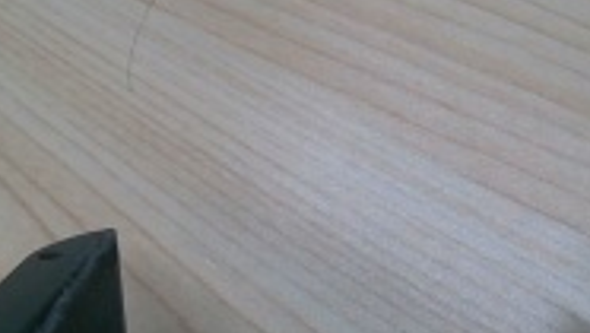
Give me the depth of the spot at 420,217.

11.6 cm

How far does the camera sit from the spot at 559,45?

13.7 cm

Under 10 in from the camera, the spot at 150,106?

yes

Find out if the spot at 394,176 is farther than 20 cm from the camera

no

